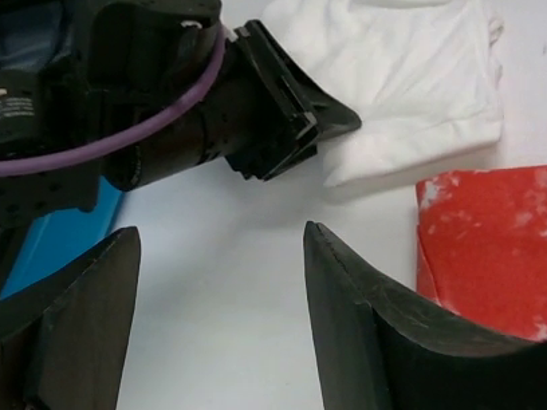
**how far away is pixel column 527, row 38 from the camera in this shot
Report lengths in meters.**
0.427

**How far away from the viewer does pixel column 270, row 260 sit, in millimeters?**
426

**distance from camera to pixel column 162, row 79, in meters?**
0.270

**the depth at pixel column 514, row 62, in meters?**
0.422

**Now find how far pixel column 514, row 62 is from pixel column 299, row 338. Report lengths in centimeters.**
27.2

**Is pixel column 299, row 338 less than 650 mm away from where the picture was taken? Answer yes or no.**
yes

